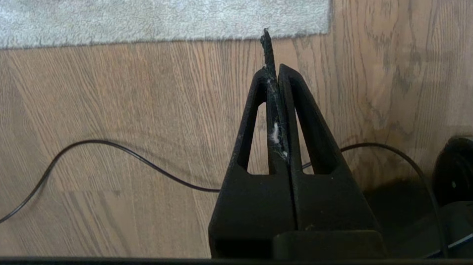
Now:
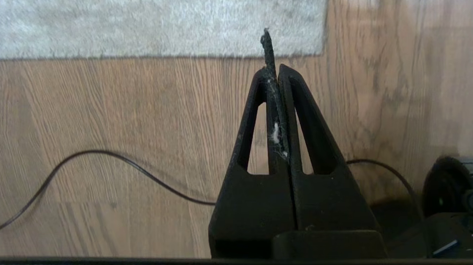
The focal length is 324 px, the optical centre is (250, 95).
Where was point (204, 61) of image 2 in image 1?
[201, 44]
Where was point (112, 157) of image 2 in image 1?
[112, 147]
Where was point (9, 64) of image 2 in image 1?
out of view
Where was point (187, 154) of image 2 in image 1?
[188, 141]
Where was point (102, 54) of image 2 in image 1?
[91, 41]
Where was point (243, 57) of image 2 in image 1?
[242, 39]
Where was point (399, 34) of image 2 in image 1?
[413, 8]
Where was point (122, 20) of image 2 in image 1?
[110, 2]
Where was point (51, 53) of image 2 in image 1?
[37, 41]
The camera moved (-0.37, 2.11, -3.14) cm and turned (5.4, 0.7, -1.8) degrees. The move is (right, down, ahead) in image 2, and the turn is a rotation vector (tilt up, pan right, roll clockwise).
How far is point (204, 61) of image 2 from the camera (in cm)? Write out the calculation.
In image 1: (201, 44)
Lens distortion: small
Without the rotation = (201, 44) rotated by (-5.4, -0.7, 1.8) degrees = (199, 73)
Disparity in y = 73 - 61 = 12 px
Pixels from centre = 73 - 95 = -22 px
Depth = (focal length × move down - pixels from centre × move ahead) / disparity = (324 × 2.11 - (-22) × (-3.14)) / 12 = (683.64 - 69.08) / 12 = 614.56 / 12 = 51.2 cm
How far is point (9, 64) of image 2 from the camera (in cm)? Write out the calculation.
In image 1: out of view, so can't triangulate
Depth ≈ 51.6 cm
